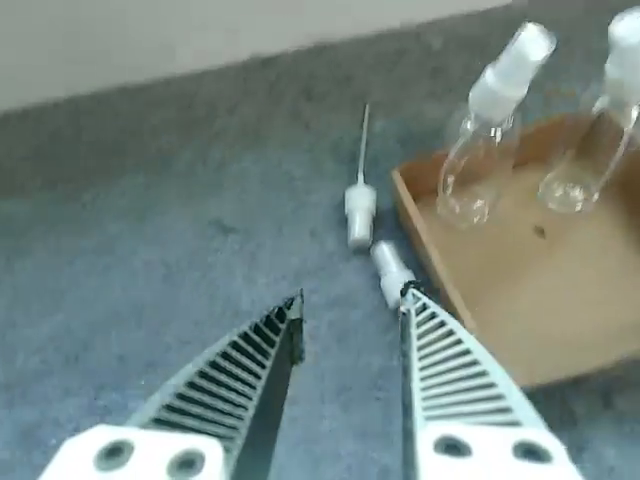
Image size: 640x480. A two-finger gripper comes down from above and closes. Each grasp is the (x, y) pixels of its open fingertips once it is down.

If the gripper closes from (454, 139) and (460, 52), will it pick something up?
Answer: No

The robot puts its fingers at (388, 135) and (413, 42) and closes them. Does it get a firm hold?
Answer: No

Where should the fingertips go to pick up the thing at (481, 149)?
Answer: [[444, 89], [565, 98]]

